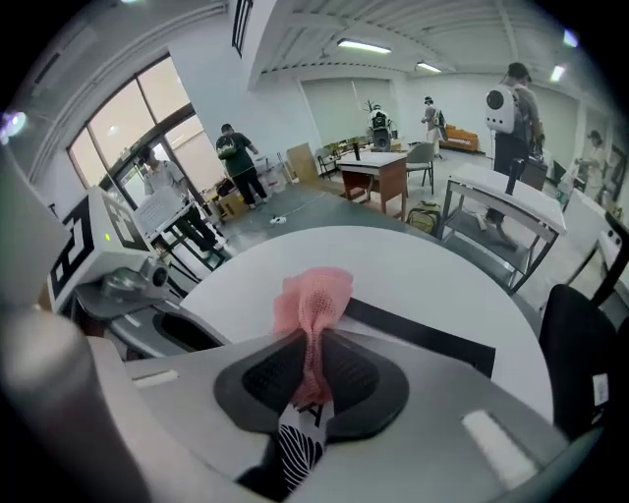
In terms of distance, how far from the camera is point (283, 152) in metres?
3.030

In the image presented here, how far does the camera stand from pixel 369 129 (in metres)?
3.545

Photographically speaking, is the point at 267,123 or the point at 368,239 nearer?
the point at 368,239

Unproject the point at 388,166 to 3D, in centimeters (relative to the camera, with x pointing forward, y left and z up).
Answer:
(108.8, -66.2, 78.5)

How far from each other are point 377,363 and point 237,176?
10.023ft

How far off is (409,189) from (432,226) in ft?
4.787

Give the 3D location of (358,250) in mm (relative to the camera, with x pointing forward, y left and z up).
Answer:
(182, -58, 9)

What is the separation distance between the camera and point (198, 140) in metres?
2.364

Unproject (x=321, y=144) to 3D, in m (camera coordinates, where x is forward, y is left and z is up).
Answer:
(3.298, -0.245, 2.896)

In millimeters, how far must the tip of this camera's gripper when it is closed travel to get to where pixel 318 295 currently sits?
27

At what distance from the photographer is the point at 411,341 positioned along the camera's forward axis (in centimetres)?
8.6

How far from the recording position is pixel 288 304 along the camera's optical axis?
4.81 inches

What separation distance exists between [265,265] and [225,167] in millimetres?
2980

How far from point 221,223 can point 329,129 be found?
3553 mm

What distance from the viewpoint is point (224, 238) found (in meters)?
2.236

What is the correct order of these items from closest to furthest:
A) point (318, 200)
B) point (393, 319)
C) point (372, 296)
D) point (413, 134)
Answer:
1. point (393, 319)
2. point (372, 296)
3. point (318, 200)
4. point (413, 134)

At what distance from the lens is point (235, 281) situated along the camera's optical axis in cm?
21.9

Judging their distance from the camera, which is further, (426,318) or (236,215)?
(236,215)

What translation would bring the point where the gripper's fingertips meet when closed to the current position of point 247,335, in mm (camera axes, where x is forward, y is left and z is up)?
(37, 64, -33)

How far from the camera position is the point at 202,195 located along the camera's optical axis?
282.4 cm

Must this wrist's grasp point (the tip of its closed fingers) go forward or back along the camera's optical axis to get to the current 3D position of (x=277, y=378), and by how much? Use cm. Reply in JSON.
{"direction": "back", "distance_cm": 3.4}

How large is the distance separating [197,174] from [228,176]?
107.2 centimetres

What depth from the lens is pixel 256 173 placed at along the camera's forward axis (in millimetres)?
2462

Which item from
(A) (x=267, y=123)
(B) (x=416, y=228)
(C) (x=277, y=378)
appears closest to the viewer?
(C) (x=277, y=378)

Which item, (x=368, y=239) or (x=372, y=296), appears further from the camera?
(x=368, y=239)

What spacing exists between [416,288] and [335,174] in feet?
13.543

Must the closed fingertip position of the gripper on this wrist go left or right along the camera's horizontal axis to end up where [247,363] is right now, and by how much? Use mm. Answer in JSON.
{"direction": "left", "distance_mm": 24}
